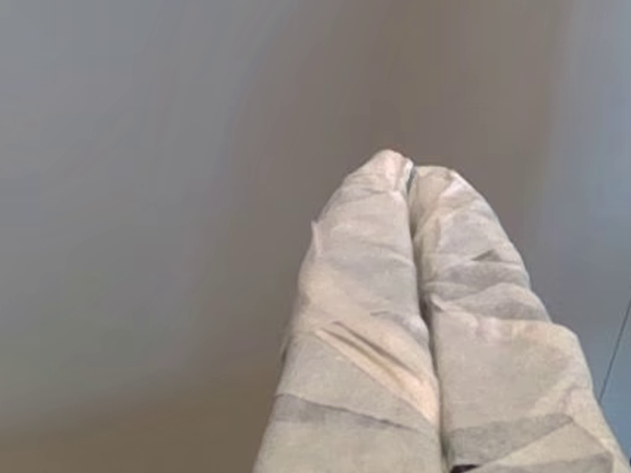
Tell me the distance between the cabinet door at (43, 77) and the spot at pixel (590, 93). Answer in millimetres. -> approx. 295 millimetres
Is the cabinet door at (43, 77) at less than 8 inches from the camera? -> no
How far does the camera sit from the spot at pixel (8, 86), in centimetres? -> approx. 35.8 centimetres
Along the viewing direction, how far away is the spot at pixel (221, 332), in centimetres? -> approx. 50.1 centimetres
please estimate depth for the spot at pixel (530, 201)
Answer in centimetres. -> approx. 55.3 centimetres
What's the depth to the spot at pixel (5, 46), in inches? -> approx. 13.7 inches
